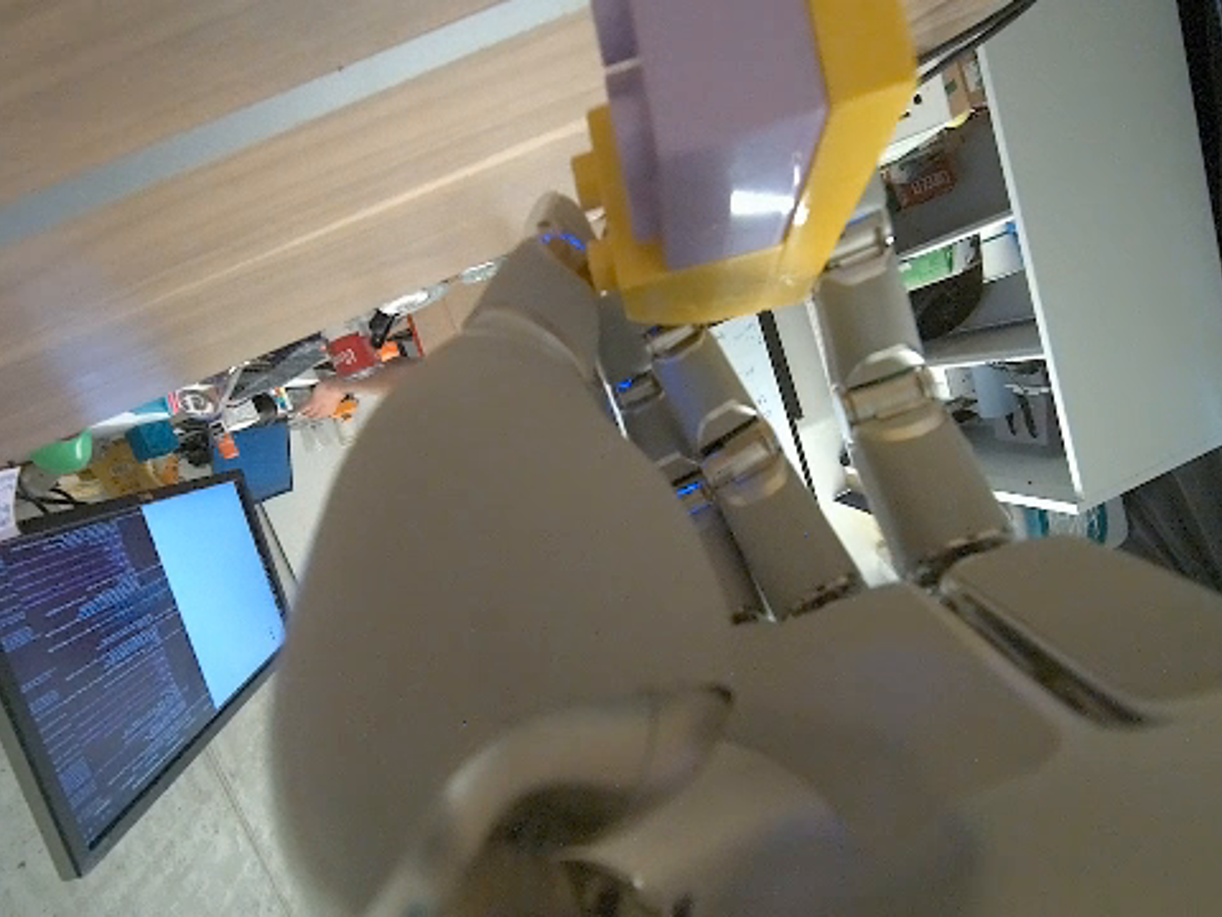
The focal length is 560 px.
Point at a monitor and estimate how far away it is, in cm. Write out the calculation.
Location: (120, 648)
Endpoints: (80, 511), (188, 761)
Size in the image = √((188 - 80)² + (761 - 511)²) = 272 px
Actual size ≈ 36.4 cm
Distance = focal length · actual size / size in the image = 560 · 36.4 / 272 = 74.9 cm
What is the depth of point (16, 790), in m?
1.024
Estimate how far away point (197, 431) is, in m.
1.291
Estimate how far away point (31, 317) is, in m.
0.245
